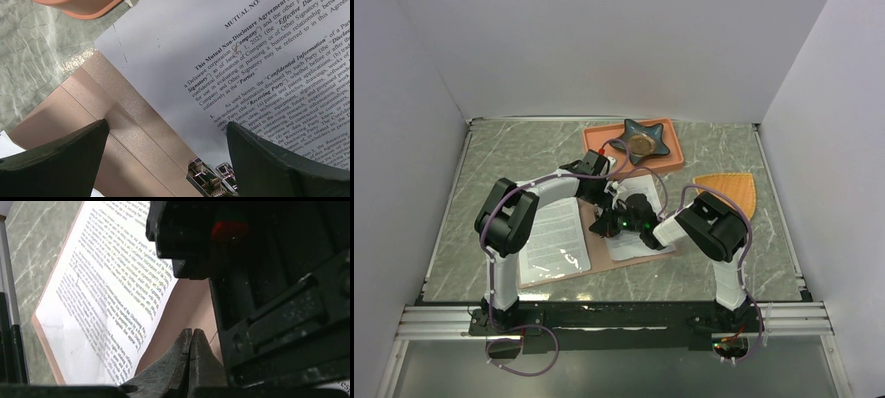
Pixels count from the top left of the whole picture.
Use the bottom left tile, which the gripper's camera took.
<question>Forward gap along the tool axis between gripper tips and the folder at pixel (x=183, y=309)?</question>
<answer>1.2 inches</answer>
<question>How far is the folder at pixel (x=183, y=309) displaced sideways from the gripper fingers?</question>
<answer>left by 0.3 inches</answer>
